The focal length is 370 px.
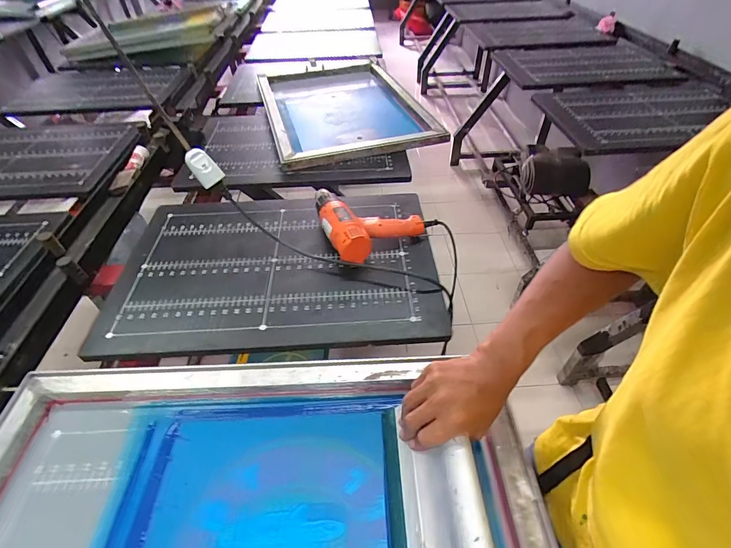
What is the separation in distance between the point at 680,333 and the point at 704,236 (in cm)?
6.1

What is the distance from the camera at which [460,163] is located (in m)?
2.705

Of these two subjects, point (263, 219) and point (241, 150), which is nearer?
point (263, 219)

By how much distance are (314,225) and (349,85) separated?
0.803 metres

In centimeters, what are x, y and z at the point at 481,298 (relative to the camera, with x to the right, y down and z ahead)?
(63.1, 13.2, 200.9)

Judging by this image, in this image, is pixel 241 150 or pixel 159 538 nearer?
pixel 159 538

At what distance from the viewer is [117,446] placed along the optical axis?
486 mm

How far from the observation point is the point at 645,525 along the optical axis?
0.869ft

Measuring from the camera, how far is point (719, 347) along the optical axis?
205mm

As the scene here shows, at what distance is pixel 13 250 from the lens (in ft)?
2.556

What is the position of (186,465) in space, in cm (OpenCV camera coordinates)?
(-22.4, 24.0, 46.3)

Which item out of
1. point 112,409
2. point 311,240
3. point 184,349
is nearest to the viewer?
point 112,409

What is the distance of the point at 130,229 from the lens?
168.2 cm

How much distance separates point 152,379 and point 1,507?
200mm

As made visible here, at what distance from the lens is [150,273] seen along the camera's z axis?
0.714m

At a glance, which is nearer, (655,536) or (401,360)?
(655,536)

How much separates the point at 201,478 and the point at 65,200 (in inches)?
35.53

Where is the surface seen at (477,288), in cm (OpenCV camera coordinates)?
(60.6, 7.6, 200.1)

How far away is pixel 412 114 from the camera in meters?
1.197

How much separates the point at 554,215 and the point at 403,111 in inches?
43.35

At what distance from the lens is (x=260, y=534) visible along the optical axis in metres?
0.416

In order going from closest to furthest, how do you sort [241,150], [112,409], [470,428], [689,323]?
[689,323] → [470,428] → [112,409] → [241,150]

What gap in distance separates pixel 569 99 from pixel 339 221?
104.8cm
